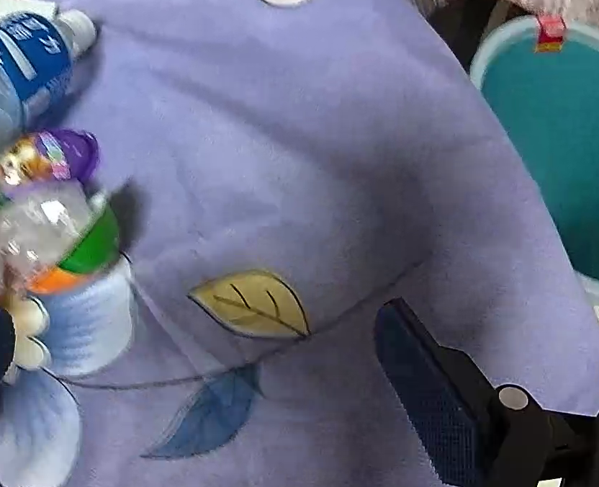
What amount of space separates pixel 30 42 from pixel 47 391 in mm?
184

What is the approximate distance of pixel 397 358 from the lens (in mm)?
107

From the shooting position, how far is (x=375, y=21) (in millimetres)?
226

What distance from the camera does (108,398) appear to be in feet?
0.583

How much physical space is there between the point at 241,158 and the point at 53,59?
0.398 feet

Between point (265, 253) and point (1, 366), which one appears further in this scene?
point (265, 253)

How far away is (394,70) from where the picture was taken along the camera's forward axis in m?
0.216

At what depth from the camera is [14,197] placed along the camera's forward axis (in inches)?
7.28

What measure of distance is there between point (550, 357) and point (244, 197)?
0.164 metres

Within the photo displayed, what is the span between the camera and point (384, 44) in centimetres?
22.2

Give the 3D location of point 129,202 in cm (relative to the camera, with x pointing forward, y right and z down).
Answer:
(20.9, -8.5, -2.0)

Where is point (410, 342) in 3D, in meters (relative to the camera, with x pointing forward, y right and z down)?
(0.100, 0.027, 0.023)

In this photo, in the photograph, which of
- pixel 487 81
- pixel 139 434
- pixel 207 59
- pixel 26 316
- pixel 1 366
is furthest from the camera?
pixel 487 81

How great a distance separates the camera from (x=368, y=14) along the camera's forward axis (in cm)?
22.8

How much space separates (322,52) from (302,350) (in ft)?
0.504

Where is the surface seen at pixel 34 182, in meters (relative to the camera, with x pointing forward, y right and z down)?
(0.192, -0.132, -0.028)

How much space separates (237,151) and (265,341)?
0.092 meters

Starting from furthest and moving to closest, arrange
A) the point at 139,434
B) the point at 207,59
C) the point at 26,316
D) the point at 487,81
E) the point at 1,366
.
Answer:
the point at 487,81
the point at 207,59
the point at 26,316
the point at 139,434
the point at 1,366

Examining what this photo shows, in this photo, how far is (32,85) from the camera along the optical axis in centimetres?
19.2

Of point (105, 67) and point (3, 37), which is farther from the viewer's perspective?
point (105, 67)

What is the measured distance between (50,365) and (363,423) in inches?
5.76

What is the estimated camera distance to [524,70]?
1.118ft

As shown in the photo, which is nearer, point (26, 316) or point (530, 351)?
point (530, 351)
